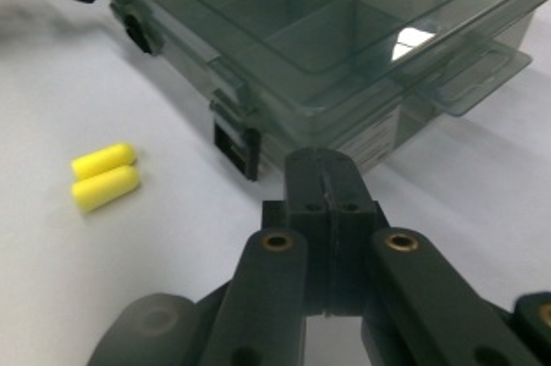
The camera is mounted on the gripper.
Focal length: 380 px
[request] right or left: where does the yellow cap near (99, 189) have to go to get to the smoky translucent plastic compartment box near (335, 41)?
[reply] Right.
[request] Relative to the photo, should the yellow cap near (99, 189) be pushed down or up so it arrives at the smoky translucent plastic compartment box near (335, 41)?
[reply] Up.
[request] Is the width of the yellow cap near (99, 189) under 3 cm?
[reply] Yep.
